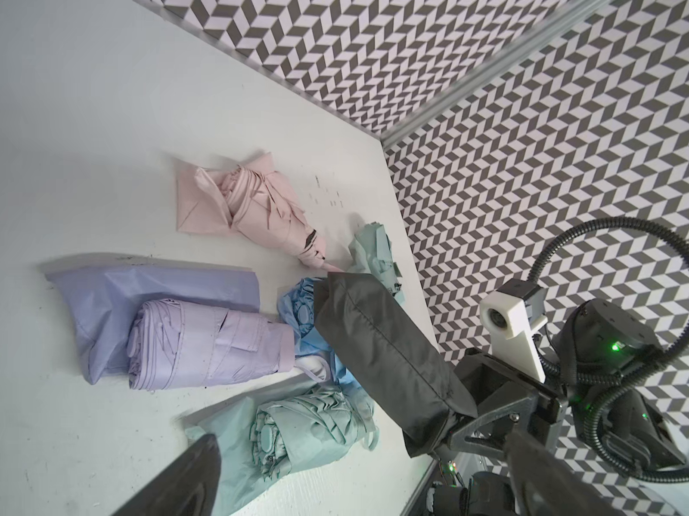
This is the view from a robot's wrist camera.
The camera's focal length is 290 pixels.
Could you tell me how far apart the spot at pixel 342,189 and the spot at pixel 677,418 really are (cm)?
approx. 77.6 centimetres
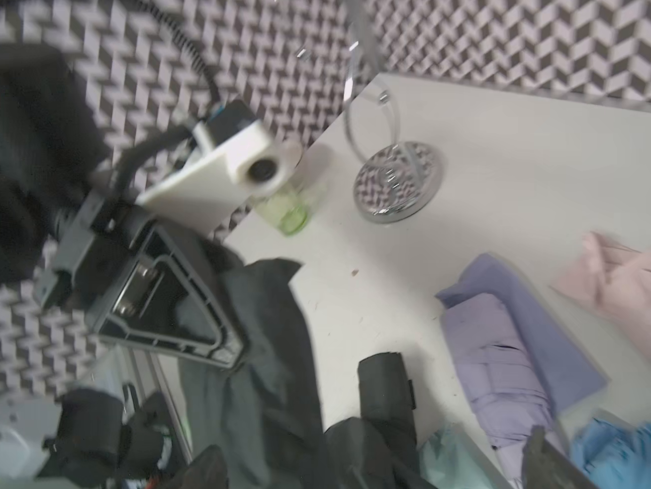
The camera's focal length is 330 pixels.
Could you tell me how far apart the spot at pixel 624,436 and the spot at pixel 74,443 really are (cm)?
approx. 52.4 centimetres
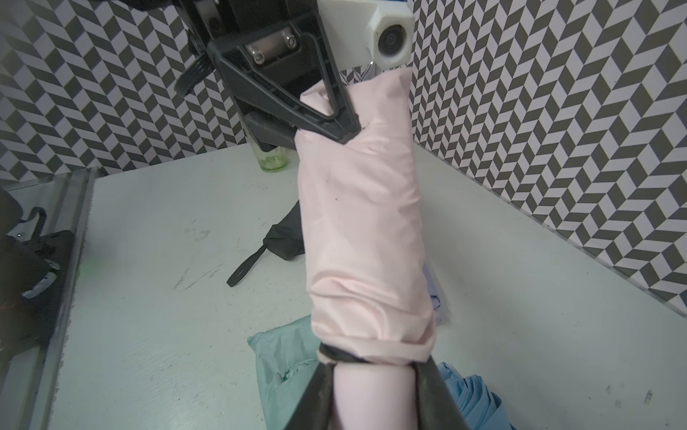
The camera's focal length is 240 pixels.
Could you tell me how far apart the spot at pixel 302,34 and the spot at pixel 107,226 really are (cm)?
approx. 53.5 centimetres
